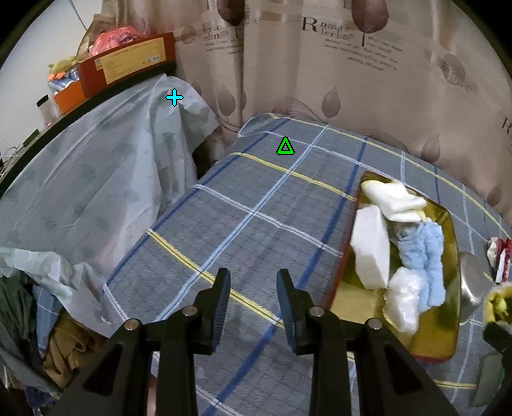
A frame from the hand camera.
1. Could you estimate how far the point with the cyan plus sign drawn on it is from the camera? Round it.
56 centimetres.
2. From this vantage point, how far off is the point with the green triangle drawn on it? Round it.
38 centimetres.
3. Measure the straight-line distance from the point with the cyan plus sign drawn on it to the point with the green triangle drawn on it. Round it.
48 centimetres.
